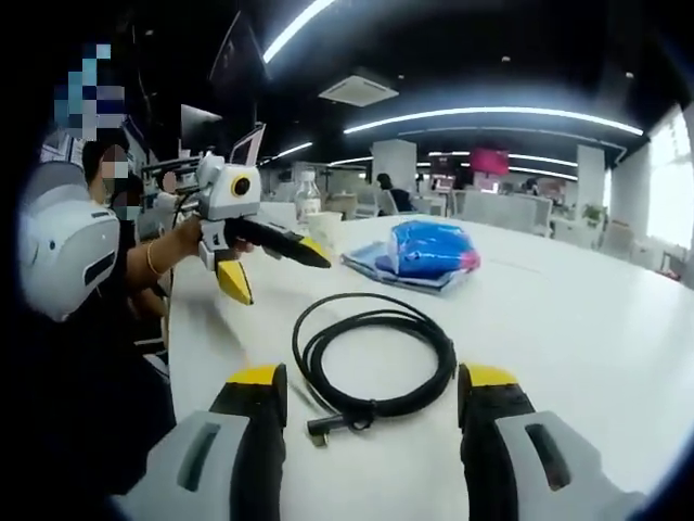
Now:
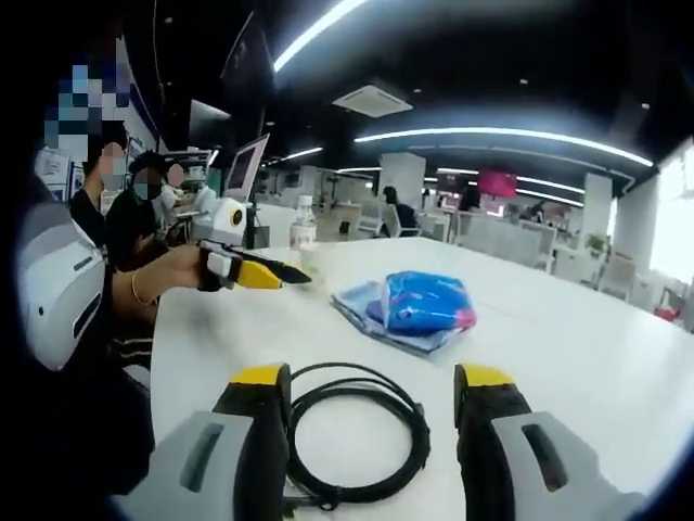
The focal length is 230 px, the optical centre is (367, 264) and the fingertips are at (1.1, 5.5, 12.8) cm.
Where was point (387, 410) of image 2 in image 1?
[409, 335]
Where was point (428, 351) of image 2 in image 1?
[439, 287]
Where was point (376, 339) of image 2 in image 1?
[388, 284]
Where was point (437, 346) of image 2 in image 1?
[446, 281]
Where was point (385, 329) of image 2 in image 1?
[396, 275]
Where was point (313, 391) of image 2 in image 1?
[335, 325]
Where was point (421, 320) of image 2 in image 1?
[429, 262]
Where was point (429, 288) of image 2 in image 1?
[433, 234]
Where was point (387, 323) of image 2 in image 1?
[398, 269]
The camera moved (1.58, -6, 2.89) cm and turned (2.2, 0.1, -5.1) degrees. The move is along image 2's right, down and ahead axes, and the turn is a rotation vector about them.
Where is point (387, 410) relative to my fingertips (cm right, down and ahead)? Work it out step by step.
In image 1: (409, 335)
Lens distortion: too large to triangulate
Depth by eye ≈ 19.4 cm
Right of the camera ≈ 2.0 cm
Down from the camera ≈ 14.5 cm
Offset = (right, down, depth) - fingertips = (2.0, 14.5, 19.4) - (1.1, 5.5, 12.8) = (0.9, 9.0, 6.6) cm
Between the fingers? no
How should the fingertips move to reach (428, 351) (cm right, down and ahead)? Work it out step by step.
In image 1: (439, 287)
Lens distortion: too large to triangulate
Depth by eye ≈ 26.8 cm
Right of the camera ≈ 7.8 cm
Down from the camera ≈ 10.9 cm
Offset = (right, down, depth) - fingertips = (7.8, 10.9, 26.8) - (1.1, 5.5, 12.8) = (6.7, 5.4, 14.0) cm
Between the fingers? no
